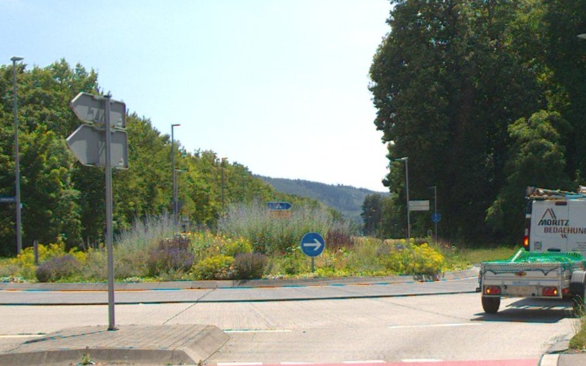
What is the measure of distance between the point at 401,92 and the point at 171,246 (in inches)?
1766

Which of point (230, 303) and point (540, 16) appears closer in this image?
point (230, 303)

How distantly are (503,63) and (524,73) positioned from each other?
1724 millimetres

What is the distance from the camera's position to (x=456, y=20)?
2863 inches

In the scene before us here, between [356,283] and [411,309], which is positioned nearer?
[411,309]

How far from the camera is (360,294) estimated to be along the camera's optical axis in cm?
2087

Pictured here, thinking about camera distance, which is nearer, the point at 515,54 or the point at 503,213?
the point at 503,213

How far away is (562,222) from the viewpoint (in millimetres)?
19388

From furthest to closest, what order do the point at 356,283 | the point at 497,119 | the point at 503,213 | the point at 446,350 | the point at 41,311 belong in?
1. the point at 497,119
2. the point at 503,213
3. the point at 356,283
4. the point at 41,311
5. the point at 446,350

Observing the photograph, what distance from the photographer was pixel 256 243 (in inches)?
1125

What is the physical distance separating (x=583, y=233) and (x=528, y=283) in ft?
11.7

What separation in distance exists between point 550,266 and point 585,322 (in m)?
3.79

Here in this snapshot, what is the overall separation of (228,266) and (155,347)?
1225cm

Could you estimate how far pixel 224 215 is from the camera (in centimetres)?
3128

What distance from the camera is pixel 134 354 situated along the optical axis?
11.5m

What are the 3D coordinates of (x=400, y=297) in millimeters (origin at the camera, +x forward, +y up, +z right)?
(20375, -2194, 2142)

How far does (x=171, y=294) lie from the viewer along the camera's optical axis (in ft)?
73.6

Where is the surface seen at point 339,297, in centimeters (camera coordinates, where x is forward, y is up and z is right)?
(2067, -220, 94)

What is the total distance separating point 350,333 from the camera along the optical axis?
47.6 ft

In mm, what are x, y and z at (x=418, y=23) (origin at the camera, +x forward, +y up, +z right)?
(73844, 10933, 9026)

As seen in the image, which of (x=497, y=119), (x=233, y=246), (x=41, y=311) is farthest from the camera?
(x=497, y=119)

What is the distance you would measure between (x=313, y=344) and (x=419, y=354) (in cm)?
177

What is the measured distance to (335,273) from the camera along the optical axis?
24498mm
